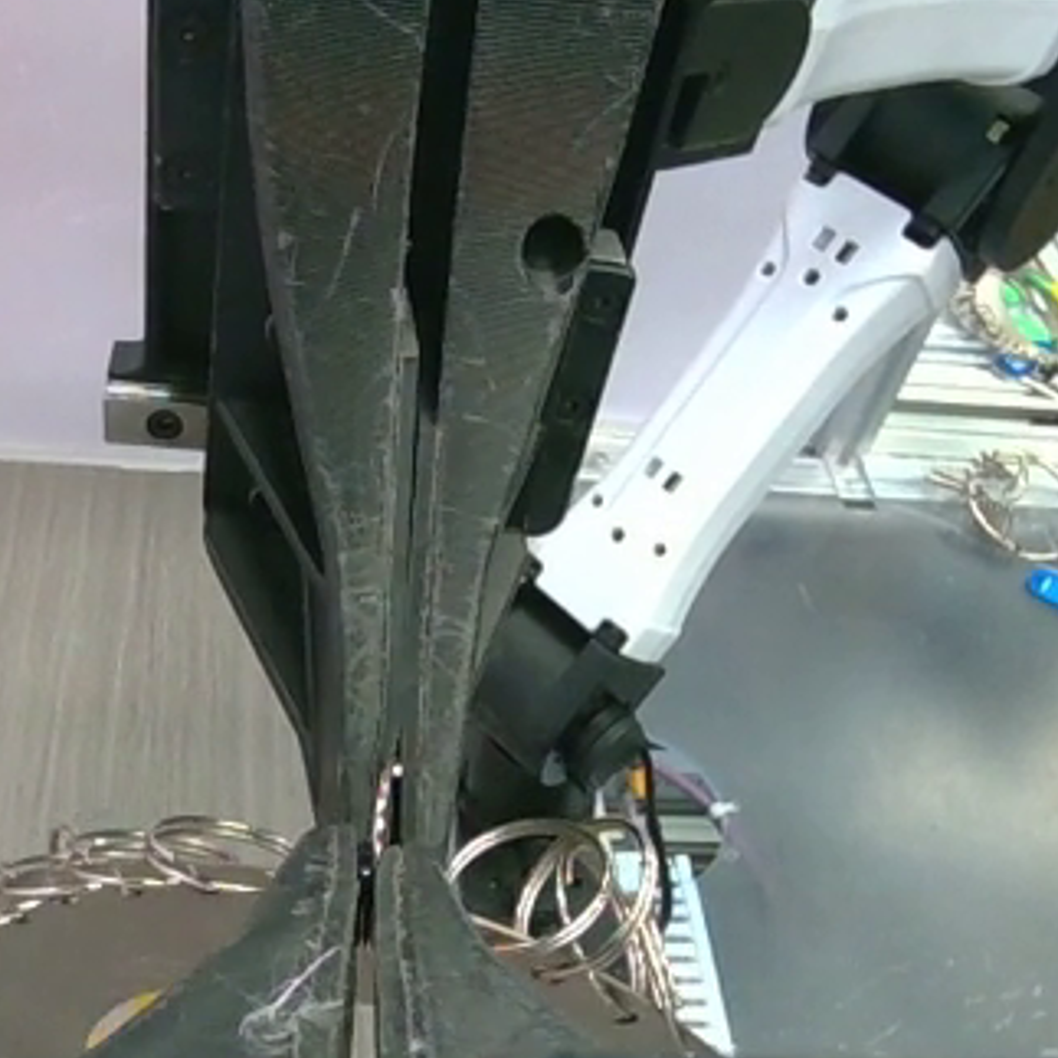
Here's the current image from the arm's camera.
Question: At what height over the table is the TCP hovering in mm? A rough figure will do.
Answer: 398

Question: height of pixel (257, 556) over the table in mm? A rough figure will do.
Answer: 386

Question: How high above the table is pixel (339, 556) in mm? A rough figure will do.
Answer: 417

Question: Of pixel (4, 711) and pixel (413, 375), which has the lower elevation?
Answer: pixel (4, 711)

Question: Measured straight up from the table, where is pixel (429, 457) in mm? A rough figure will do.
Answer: 425

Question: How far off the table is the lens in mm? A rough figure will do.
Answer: 524

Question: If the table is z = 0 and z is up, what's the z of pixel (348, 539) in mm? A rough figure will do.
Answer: 418

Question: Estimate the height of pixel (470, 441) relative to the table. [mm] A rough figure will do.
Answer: 426

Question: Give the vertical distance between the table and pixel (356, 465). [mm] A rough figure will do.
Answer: 424

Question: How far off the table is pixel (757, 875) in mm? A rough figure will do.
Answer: 0

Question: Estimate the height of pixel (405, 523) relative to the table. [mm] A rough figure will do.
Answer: 419

